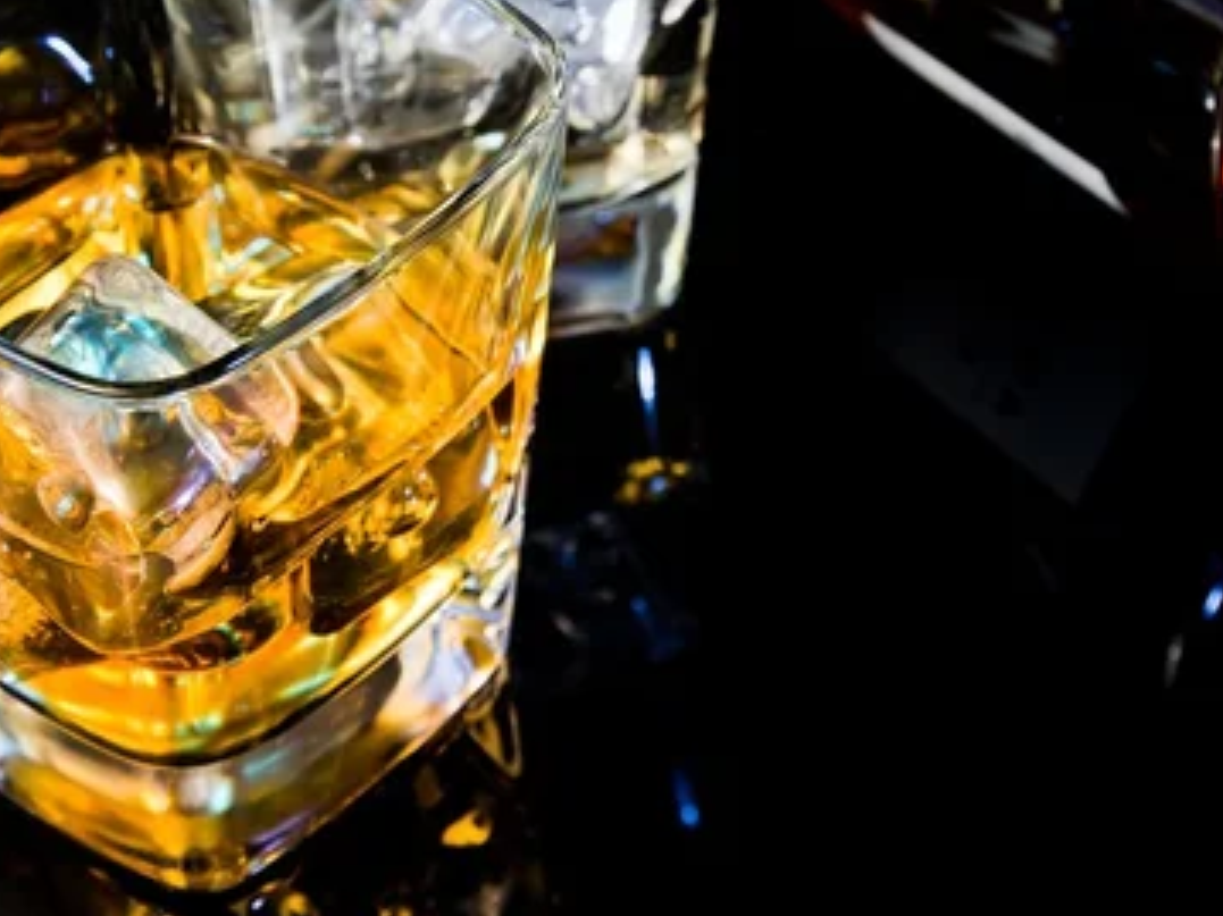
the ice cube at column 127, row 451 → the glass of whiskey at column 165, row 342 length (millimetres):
37
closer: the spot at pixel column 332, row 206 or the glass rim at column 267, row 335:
glass rim at column 267, row 335
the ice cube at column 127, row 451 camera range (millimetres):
392
